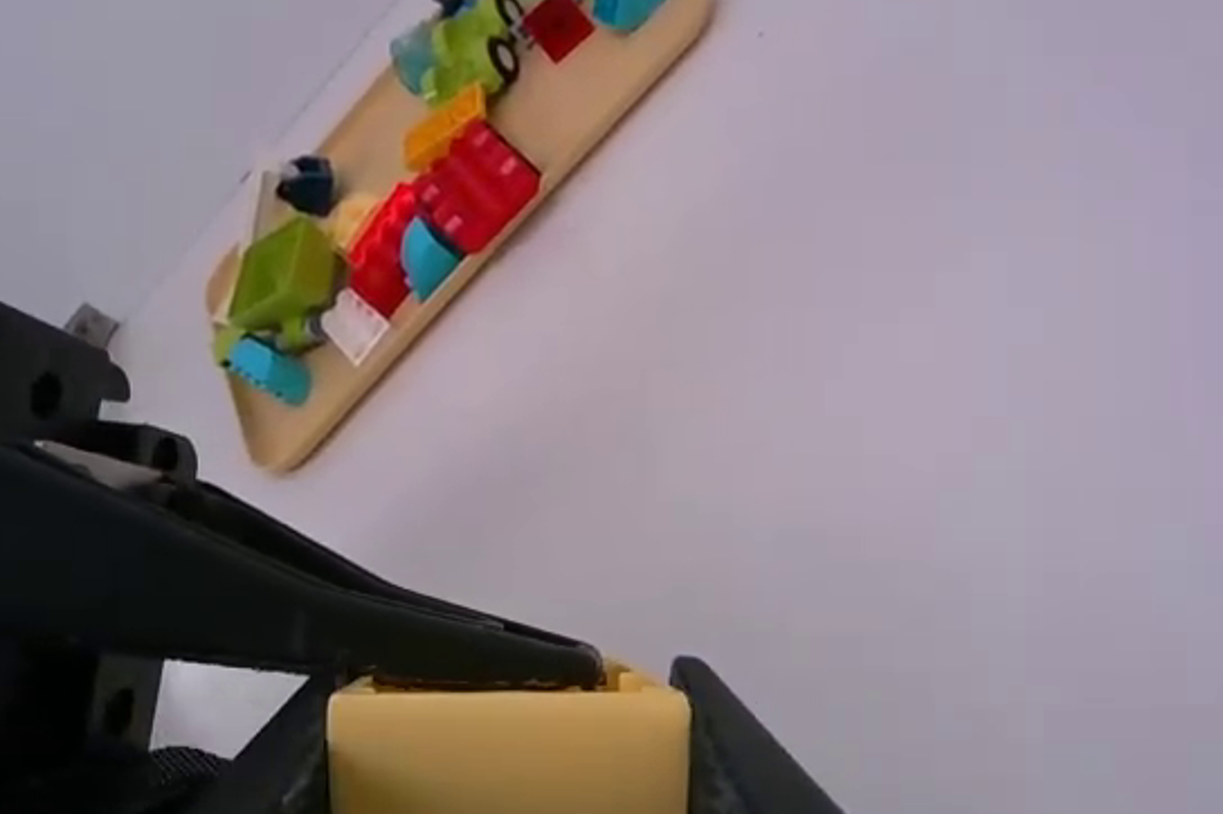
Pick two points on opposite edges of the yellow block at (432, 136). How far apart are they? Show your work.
True size ≈ 6.3 cm
Edge pixels: (404, 160), (483, 96)
Apparent size = √((483 - 404)² + (160 - 96)²) = 102 px
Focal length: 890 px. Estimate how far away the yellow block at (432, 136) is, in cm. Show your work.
Distance = focal length · true size / apparent size = 890 · 6.3 / 102 = 55.0 cm
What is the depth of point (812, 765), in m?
0.268
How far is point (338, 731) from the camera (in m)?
0.080
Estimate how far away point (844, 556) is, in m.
0.292
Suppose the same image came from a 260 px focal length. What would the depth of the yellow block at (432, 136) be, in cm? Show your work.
Distance = focal length · true size / apparent size = 260 · 6.3 / 102 = 16.1 cm
